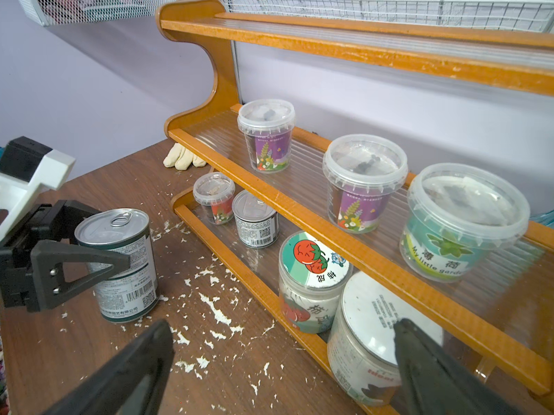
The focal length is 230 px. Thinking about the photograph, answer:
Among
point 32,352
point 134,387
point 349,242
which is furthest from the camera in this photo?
point 32,352

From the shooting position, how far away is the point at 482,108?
40.5 cm

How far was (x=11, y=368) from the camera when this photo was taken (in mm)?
300

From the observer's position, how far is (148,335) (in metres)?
0.08

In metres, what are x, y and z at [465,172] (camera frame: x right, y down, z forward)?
(0.145, -0.025, 0.176)

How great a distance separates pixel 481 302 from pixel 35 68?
84.6cm

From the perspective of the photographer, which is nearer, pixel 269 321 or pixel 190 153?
pixel 269 321

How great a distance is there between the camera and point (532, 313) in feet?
0.54

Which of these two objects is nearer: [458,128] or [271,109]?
[271,109]

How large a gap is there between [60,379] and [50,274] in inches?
5.86

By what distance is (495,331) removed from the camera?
0.508ft

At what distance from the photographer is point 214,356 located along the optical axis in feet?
0.97

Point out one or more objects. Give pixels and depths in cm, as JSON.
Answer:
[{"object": "red-fruit jar", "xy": [310, 273], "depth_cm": 24.7}, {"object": "white-lidded jar", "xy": [374, 323], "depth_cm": 19.7}, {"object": "orange-brown shelf", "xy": [378, 54], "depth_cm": 14.4}]

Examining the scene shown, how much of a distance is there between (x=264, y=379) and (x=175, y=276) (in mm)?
197

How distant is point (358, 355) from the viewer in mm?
197

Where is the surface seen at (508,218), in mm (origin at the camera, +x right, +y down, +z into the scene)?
(148, 7, 147)

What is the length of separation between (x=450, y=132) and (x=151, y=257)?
56.4 centimetres

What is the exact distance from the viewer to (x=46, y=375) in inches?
11.51
